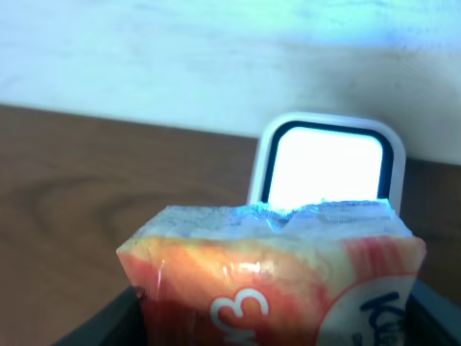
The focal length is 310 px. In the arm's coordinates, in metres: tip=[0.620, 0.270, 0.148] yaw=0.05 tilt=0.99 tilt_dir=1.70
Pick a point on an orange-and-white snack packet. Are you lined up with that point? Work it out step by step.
Orange-and-white snack packet: pixel (277, 280)
Going straight down, the gripper lands at: (263, 286)
Error right in the picture ≈ 0.007 m
Error up in the picture ≈ -0.005 m
Picture right, in the arm's axes = (cos(yaw), sin(yaw)) = (cos(0.05), sin(0.05)) = (0.999, 0.050)
Picture up, in the arm's axes = (-sin(yaw), cos(yaw)) = (-0.050, 0.999)
Move = error right * picture right + error up * picture up = 0.007 * (0.999, 0.050) + (-0.005) * (-0.050, 0.999) = (0.007, -0.005) m
New position = tip + move = (0.620, 0.270) + (0.007, -0.005) = (0.627, 0.265) m
Distance to move = sqrt(0.007^2 + (-0.005)^2) = 0.009 m
Lined up (within 0.02 m)? 0.009 < 0.02, so yes
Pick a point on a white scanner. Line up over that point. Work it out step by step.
White scanner: pixel (329, 167)
Going straight down, the gripper lands at: (263, 286)
Error right in the picture ≈ 0.032 m
Error up in the picture ≈ 0.079 m
Picture right, in the arm's axes = (cos(yaw), sin(yaw)) = (cos(0.05), sin(0.05)) = (0.999, 0.050)
Picture up, in the arm's axes = (-sin(yaw), cos(yaw)) = (-0.050, 0.999)
Move = error right * picture right + error up * picture up = 0.032 * (0.999, 0.050) + 0.079 * (-0.050, 0.999) = (0.028, 0.081) m
New position = tip + move = (0.620, 0.270) + (0.028, 0.081) = (0.648, 0.351) m
Distance to move = sqrt(0.028^2 + 0.081^2) = 0.086 m
Lined up before the move (within 0.02 m)? 0.086 >= 0.02, so no
